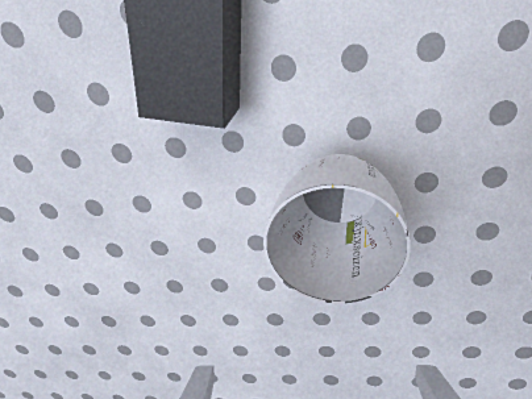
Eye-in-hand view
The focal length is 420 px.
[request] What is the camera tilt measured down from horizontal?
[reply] ~59 deg
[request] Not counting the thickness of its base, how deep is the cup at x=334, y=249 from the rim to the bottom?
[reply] ~0.053 m
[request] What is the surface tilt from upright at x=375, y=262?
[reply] ~6 deg
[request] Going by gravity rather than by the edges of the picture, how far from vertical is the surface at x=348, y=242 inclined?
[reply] ~17 deg
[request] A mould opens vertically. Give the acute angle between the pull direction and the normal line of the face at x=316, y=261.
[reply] ~81 deg
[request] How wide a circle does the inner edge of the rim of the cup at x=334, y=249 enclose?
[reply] ~0.059 m
